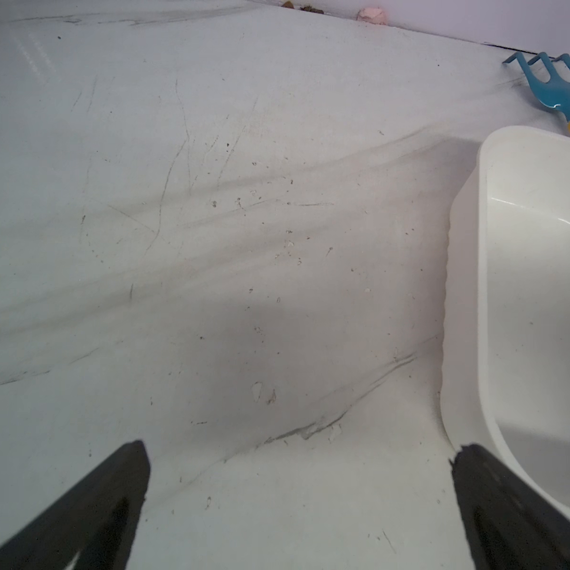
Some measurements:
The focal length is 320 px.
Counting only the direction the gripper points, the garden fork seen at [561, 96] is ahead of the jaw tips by 0.334 m.
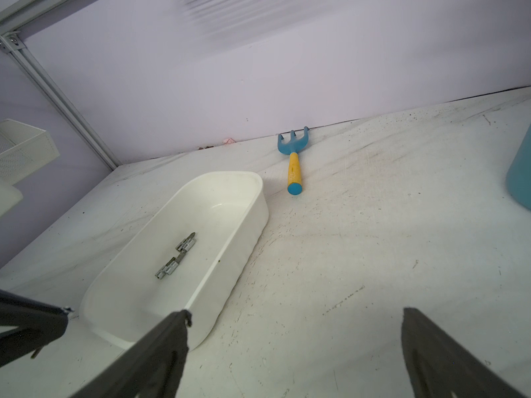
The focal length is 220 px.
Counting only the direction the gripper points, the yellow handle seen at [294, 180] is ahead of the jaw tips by 0.290 m.
